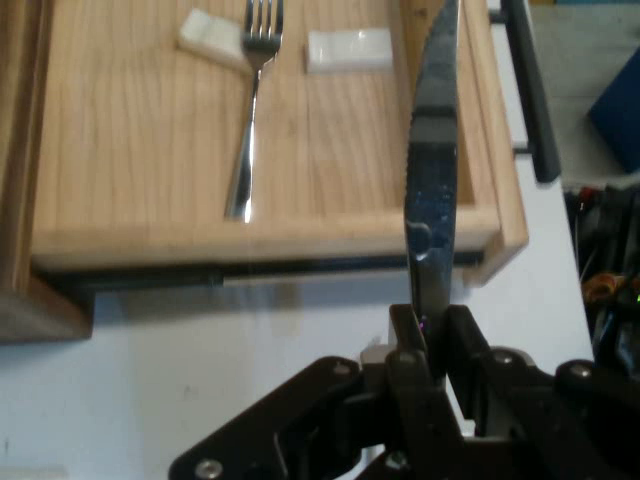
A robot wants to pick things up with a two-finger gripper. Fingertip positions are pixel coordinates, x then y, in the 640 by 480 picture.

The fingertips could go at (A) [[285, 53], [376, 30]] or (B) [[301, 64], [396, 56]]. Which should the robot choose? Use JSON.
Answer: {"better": "B", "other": "slips"}

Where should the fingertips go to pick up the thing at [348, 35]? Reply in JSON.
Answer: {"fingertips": [[344, 30], [352, 81]]}

